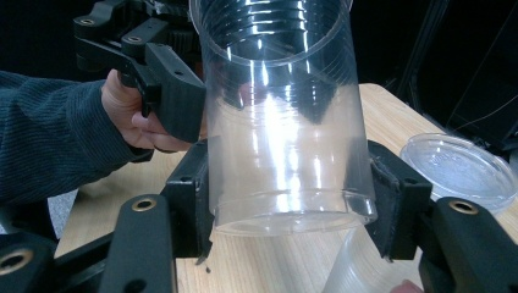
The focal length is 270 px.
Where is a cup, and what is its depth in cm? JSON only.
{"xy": [290, 181], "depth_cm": 7.1}
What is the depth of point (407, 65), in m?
1.33
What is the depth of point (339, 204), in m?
0.07
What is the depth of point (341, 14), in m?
0.09
